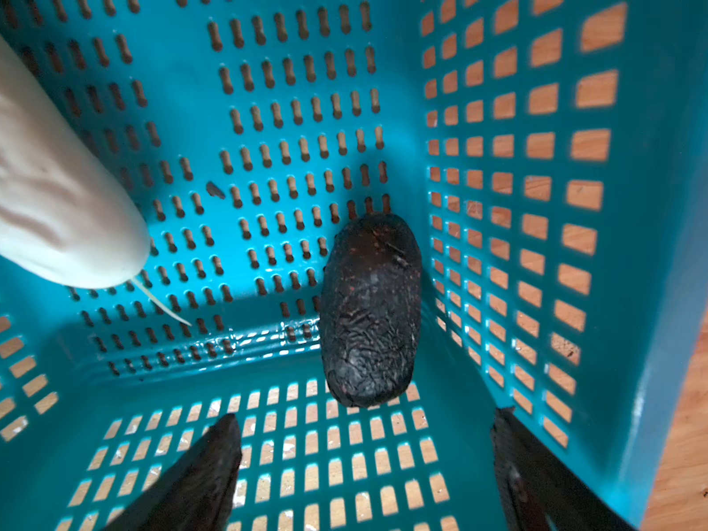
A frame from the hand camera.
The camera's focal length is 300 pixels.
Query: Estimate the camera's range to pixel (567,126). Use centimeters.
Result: 6.9 cm
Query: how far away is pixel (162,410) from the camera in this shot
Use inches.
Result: 6.7 in
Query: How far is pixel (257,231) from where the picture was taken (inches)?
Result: 6.0 in
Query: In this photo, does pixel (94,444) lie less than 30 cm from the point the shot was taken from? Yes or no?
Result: yes
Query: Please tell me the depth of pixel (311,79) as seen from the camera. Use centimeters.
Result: 13.2 cm
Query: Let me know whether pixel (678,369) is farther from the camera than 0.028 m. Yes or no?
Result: yes
